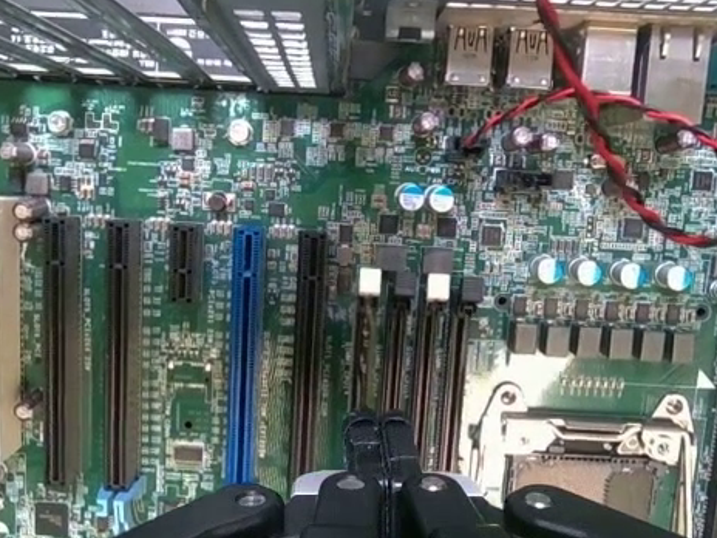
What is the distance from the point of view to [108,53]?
0.150 metres

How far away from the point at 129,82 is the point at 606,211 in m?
0.159

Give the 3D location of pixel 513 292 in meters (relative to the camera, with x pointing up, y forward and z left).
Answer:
(-0.008, 0.204, -0.051)

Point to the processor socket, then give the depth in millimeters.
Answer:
[591, 456], 210 millimeters

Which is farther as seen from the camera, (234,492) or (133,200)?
(133,200)

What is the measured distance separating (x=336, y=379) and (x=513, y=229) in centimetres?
7.7

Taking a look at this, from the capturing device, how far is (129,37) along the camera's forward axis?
0.127 metres

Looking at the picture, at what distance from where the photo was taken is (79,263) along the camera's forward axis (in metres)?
0.195

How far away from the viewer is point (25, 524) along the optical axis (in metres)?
0.209

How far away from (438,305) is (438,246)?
0.021m

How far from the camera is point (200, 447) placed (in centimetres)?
20.8

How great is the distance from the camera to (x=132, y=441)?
20.2 cm

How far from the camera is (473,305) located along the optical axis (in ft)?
0.618

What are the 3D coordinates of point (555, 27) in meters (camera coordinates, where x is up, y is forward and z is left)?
(0.033, 0.083, -0.027)

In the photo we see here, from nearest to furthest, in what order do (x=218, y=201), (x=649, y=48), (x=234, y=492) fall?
(x=234, y=492)
(x=649, y=48)
(x=218, y=201)

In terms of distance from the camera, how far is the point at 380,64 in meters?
0.191

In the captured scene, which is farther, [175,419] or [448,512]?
[175,419]

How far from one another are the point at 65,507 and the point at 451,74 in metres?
0.194
